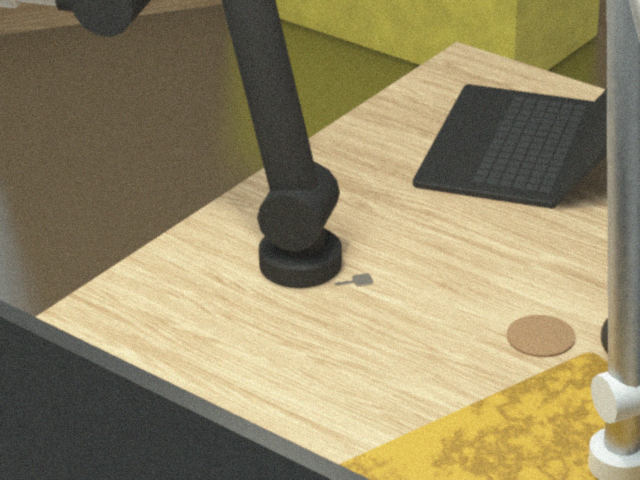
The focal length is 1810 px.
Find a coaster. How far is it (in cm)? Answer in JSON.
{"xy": [541, 336], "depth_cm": 225.5}
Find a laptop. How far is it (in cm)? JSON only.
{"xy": [515, 146], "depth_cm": 263.5}
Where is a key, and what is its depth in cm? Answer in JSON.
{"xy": [358, 280], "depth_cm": 236.8}
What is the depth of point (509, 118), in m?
2.703
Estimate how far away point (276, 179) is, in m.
2.301
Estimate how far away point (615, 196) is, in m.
1.868
